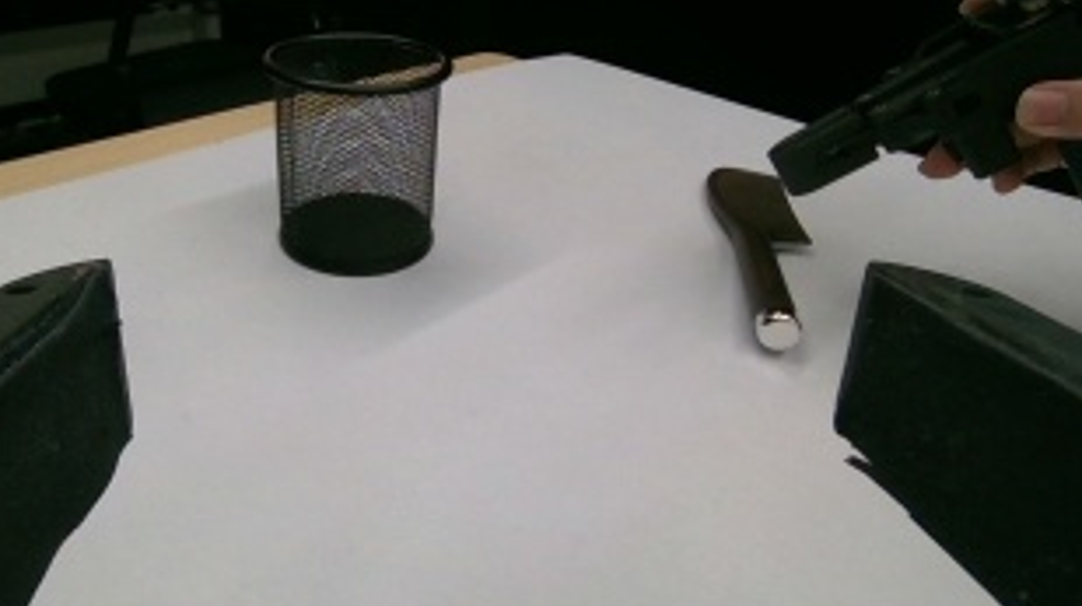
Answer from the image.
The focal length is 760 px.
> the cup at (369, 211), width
Looks like 7.5 cm.
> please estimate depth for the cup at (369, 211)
Depth: 36.6 cm.
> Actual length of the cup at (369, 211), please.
Roughly 12.8 cm at its longest.
